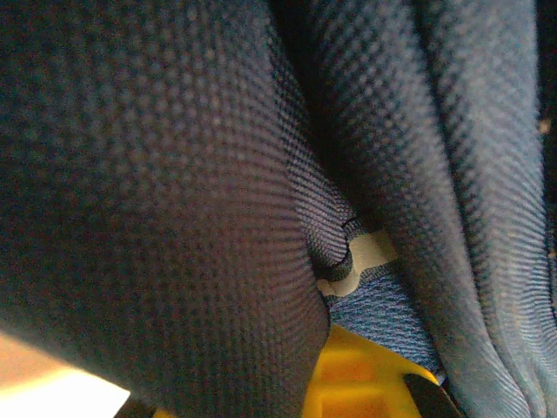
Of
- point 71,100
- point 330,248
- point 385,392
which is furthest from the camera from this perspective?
point 330,248

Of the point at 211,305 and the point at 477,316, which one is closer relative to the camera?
the point at 211,305

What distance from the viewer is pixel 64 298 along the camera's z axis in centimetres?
4.1

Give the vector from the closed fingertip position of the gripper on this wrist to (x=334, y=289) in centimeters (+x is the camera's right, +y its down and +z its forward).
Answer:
(1.4, -1.3, 0.0)

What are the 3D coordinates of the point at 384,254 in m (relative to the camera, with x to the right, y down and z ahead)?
(0.028, 0.011, 0.088)

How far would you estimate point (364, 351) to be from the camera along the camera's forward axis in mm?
72

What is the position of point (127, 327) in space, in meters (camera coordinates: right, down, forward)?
(-0.019, 0.015, 0.044)

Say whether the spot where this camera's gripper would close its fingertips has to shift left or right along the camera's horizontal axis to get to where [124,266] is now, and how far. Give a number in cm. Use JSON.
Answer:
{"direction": "left", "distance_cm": 2.1}

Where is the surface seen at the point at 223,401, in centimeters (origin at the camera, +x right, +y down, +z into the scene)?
(-0.8, 3.0, 5.3)

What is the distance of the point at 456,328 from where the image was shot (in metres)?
0.09

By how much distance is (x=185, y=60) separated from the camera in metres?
0.04

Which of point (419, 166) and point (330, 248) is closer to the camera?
point (419, 166)

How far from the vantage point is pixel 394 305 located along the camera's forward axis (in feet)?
0.32

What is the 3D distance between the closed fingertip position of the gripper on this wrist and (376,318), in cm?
2.8

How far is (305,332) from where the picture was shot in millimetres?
66

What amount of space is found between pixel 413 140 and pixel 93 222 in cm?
5.1

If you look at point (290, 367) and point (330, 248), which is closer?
point (290, 367)

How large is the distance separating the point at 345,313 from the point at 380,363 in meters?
0.03

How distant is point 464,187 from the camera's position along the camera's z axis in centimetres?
6.6

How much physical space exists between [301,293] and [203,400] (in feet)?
0.08

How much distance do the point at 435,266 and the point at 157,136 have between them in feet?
0.22

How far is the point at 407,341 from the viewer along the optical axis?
103 mm

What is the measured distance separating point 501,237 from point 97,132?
79 mm

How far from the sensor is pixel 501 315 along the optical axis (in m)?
0.09

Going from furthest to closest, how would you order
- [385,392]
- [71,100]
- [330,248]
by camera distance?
[330,248], [385,392], [71,100]

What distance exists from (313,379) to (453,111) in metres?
0.05
